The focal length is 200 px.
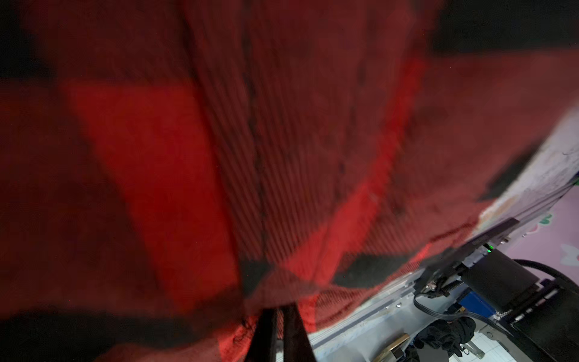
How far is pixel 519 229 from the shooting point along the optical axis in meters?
0.295

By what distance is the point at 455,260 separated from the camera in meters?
0.277

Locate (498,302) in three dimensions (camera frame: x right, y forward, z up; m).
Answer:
(0.281, 0.263, -0.142)

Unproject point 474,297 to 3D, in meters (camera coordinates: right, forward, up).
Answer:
(0.506, 0.533, -0.277)

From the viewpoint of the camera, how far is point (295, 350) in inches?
2.47

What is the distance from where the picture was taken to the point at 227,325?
85 mm

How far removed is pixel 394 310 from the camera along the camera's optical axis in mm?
318

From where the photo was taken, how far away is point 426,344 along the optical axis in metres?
0.770

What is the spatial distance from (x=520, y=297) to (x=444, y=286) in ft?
0.270

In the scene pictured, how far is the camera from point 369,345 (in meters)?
0.408

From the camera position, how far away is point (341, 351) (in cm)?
31.9

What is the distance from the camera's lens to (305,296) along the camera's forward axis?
0.093 meters

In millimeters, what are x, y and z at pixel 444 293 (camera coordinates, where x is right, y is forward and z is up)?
(269, 337, -169)
